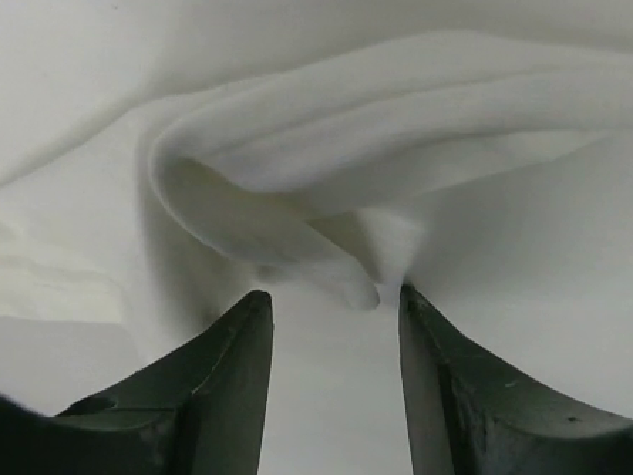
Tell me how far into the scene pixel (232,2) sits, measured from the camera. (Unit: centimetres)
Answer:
approx. 10 centimetres
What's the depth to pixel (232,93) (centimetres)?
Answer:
approx. 11 centimetres
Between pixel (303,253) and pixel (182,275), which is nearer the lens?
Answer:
pixel (303,253)
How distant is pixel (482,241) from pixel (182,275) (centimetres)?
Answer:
approx. 8 centimetres
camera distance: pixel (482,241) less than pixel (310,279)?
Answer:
yes
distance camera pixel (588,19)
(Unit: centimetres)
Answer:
approx. 8 centimetres
